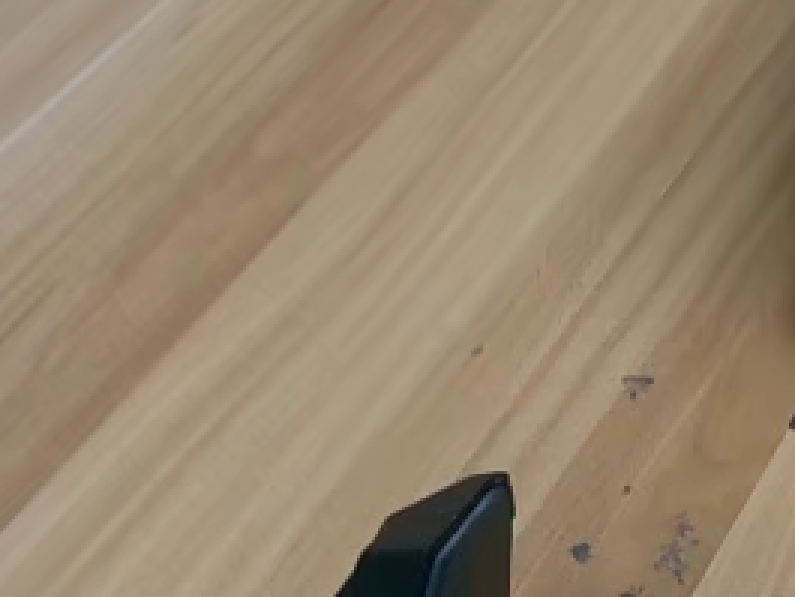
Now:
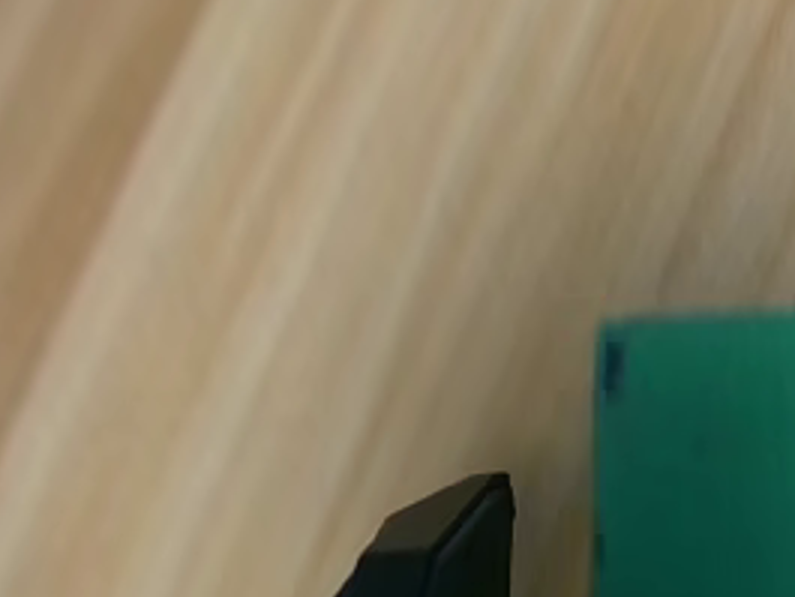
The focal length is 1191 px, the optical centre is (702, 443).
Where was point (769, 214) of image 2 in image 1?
out of view
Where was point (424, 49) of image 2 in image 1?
[181, 532]
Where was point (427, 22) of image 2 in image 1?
[189, 515]
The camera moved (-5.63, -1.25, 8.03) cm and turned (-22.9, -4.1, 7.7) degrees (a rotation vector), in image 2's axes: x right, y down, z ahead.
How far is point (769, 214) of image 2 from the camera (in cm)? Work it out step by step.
In image 1: out of view, so can't triangulate
Estimated depth ≈ 15.6 cm
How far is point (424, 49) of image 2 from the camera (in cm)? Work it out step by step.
In image 1: (181, 532)
Lens distortion: small
Corrected for the turn = (181, 532) rotated by (22.9, 4.1, -7.7) degrees = (246, 114)
Disparity in x = 246 - 424 = -178 px
Pixels from centre = 246 - 702 = -456 px
Depth = (focal length · move right - pixels from centre · move ahead) / disparity = (1191 · (-5.63) - (-456) · 8.03) / (-178) = (-6705.33 - (-3661.68)) / (-178) = -3043.65 / (-178) = 17.1 cm
